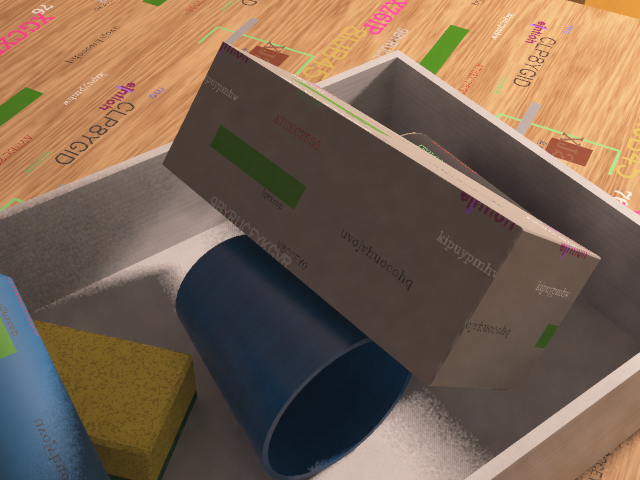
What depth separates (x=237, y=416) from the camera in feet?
1.31

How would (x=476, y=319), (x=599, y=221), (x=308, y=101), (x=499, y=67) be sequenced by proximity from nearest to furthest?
(x=476, y=319)
(x=308, y=101)
(x=599, y=221)
(x=499, y=67)

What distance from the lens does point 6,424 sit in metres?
0.34

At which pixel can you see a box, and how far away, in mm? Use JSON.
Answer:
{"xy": [379, 225], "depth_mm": 372}

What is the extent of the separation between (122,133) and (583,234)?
0.32 m

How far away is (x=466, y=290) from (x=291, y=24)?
0.45 metres

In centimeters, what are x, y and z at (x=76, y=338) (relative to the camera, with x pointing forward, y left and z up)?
(44.1, 12.2, -4.9)

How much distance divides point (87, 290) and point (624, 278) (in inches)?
11.95

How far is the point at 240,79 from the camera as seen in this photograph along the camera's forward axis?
0.44 metres

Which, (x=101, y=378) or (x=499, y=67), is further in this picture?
(x=499, y=67)

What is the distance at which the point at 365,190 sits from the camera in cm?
37.9

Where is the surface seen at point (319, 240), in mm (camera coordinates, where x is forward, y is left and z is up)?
(391, 0, 0)

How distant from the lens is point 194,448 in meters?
0.44

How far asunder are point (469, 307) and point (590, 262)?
0.08m

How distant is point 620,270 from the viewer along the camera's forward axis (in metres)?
0.48

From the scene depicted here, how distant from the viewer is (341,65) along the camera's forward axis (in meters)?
0.69

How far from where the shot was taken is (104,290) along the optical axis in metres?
0.51

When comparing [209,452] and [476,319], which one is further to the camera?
[209,452]
